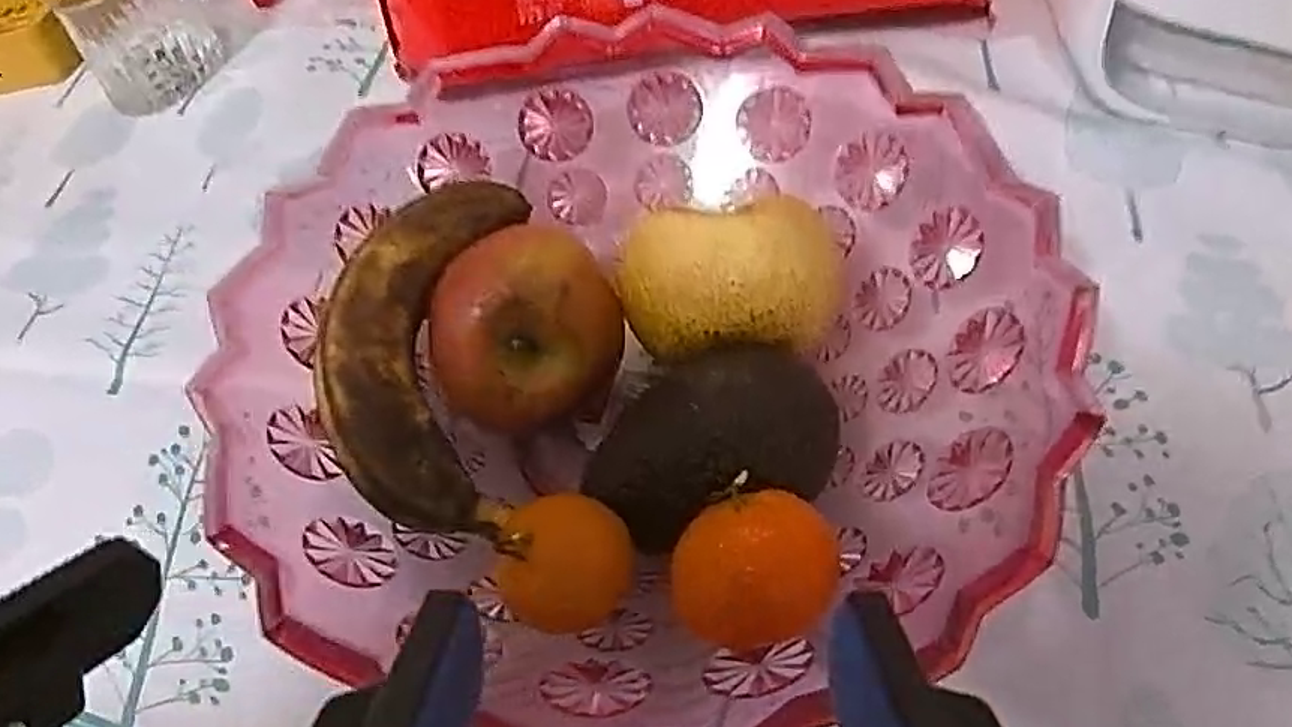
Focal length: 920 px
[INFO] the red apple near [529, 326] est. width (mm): 62
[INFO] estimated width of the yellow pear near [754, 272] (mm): 41
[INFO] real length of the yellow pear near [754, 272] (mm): 71
